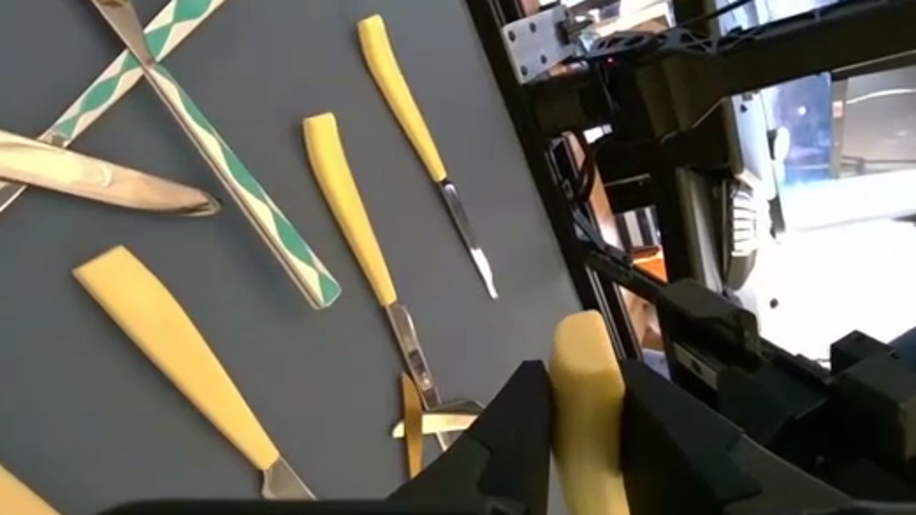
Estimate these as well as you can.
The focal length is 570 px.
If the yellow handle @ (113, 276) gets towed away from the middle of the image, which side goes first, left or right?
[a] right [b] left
b
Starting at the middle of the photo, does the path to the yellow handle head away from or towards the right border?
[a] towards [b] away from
b
